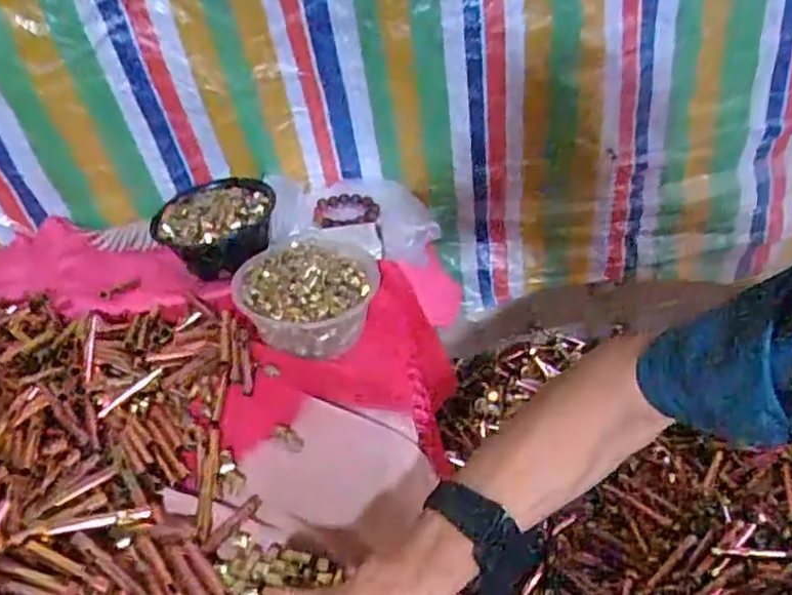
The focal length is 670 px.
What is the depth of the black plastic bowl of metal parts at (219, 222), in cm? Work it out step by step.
Endpoints: (148, 230), (270, 229)
Real span ~ 16.4 cm
Span in the image = sqrt((270 - 148)**2 + (230 - 229)**2) = 122 px
Depth = focal length * real span / span in the image = 670 * 16.4 / 122 = 90.1 cm
